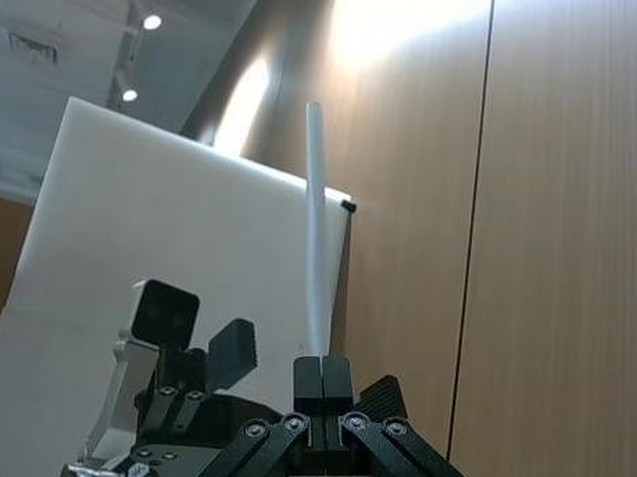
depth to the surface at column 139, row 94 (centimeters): 337
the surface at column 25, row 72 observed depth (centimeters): 318
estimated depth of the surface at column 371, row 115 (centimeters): 105
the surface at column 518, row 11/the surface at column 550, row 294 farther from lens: surface at column 518, row 11
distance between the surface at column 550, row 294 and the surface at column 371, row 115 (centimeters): 59
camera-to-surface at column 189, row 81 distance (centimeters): 324
